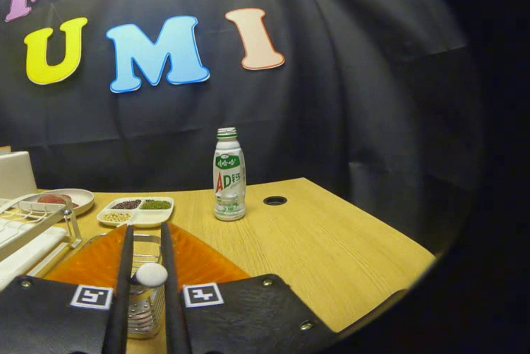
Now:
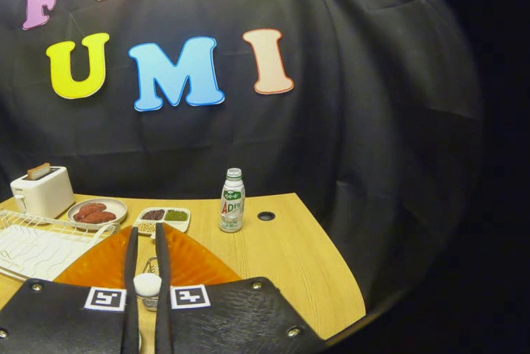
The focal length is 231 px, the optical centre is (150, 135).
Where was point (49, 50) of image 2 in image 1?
[27, 38]
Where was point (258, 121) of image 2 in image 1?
[249, 99]
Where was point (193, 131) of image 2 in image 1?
[176, 113]
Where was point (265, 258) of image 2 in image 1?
[285, 246]
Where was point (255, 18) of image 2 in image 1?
[236, 0]
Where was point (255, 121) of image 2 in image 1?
[246, 100]
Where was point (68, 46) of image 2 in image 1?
[46, 33]
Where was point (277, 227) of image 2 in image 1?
[292, 211]
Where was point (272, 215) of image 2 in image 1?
[282, 200]
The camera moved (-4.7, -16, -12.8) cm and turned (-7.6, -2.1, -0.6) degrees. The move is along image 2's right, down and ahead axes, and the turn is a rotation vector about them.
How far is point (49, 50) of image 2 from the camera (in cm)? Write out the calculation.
Match in image 1: (27, 38)
Lens distortion: too large to triangulate
Estimated depth ≈ 89.5 cm
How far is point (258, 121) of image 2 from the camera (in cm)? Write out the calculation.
Match in image 1: (249, 99)
Lens distortion: too large to triangulate
Estimated depth ≈ 79.0 cm
